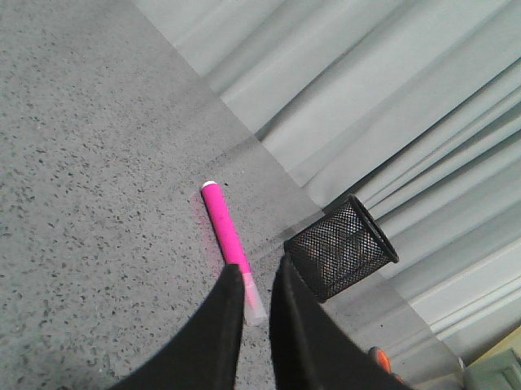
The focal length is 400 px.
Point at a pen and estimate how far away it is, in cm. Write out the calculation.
Pixel: (224, 223)
Opposite edges: (207, 181), (259, 324)
Span in the image = sqrt((259 - 207)^2 + (324 - 181)^2) = 152 px
Real span ≈ 12.7 cm
Distance = focal length * real span / span in the image = 400 * 12.7 / 152 = 33.4 cm
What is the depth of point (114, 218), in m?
0.229
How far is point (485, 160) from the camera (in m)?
0.831
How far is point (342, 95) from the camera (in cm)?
67.4
